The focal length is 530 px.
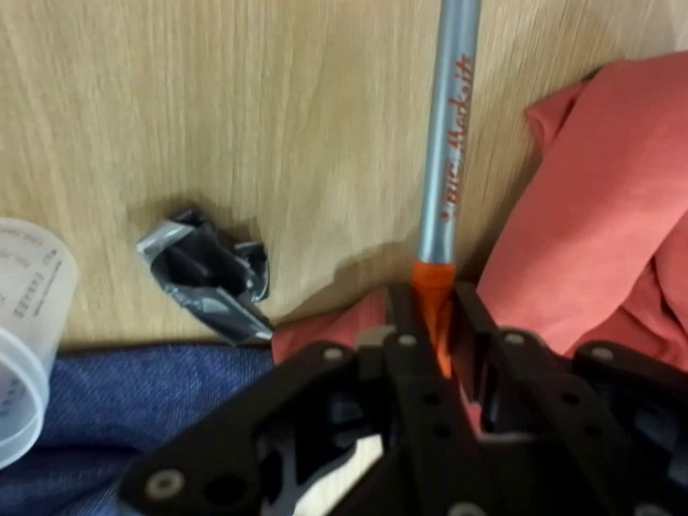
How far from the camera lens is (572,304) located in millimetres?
284

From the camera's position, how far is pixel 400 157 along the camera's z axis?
12.01 inches

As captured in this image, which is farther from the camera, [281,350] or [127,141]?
[281,350]

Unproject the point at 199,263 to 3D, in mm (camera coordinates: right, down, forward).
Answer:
(-82, 3, 297)

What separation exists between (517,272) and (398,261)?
8.1cm

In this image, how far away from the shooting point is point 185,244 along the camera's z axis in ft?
0.962

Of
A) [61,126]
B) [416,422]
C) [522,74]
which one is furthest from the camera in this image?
[522,74]

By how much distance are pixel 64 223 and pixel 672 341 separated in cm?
37.0

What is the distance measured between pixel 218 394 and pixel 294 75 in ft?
0.721

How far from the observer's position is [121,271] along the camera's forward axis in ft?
1.029

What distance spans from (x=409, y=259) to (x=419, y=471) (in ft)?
0.882

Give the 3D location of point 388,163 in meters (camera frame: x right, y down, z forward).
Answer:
(0.026, -0.055, 0.306)

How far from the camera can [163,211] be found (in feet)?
0.976

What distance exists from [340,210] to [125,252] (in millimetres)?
129

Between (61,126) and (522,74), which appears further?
(522,74)

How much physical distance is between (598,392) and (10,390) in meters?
0.274

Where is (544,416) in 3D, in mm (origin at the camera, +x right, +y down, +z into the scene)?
(35, 28, 94)

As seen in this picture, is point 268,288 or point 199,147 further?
point 268,288

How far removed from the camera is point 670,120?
25.2 centimetres

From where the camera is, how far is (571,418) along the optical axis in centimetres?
9.3

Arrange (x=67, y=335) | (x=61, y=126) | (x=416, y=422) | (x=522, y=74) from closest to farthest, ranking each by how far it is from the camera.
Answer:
(x=416, y=422), (x=61, y=126), (x=522, y=74), (x=67, y=335)

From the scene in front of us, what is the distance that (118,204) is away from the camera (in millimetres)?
291

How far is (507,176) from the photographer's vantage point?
325mm
